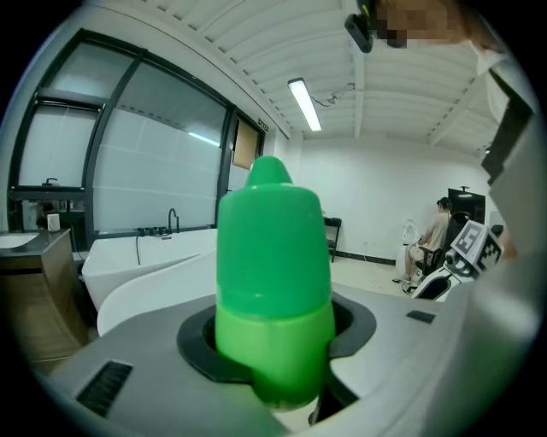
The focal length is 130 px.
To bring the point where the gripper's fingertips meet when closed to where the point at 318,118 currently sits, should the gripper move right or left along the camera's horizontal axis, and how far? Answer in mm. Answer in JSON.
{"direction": "right", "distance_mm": 660}

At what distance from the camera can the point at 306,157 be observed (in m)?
2.720

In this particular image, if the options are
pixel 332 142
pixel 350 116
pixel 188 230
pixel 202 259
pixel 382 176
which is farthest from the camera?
pixel 332 142

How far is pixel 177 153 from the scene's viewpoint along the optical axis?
45.89 inches

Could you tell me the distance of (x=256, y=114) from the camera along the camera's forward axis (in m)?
1.881

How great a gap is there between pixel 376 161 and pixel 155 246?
3.624 metres

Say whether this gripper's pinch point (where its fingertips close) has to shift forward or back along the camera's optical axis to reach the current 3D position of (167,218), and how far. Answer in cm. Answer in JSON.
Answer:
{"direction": "forward", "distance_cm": 106.8}

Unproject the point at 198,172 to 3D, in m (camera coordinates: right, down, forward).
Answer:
(-0.957, -0.559, 1.455)

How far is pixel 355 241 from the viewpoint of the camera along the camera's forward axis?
92.31 inches

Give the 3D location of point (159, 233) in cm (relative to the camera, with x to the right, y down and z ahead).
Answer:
(-116.0, 17.0, 104.6)

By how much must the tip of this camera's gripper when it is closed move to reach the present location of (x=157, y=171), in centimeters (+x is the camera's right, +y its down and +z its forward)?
(-120.7, -52.5, 90.9)

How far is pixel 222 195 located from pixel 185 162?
0.677 m

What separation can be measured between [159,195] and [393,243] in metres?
3.742

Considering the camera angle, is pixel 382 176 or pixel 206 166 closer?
pixel 206 166

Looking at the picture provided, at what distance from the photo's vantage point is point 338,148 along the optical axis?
2.402m

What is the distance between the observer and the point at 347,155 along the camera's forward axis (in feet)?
7.661

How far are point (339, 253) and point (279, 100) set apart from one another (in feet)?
10.228

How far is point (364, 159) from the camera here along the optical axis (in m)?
2.180

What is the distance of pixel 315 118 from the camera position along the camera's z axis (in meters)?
1.613

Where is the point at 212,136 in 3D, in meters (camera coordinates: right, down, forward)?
(-0.854, -1.106, 1.518)

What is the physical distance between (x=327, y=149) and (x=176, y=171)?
2.778 m

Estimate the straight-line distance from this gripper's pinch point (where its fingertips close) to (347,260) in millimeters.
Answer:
2705

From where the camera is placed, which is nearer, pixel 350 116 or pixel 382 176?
pixel 350 116

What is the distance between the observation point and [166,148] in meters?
1.044

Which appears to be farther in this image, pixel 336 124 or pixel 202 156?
pixel 336 124

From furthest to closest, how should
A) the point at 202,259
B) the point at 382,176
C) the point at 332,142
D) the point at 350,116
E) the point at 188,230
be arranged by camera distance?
1. the point at 332,142
2. the point at 382,176
3. the point at 350,116
4. the point at 188,230
5. the point at 202,259

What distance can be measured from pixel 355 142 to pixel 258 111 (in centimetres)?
203.9
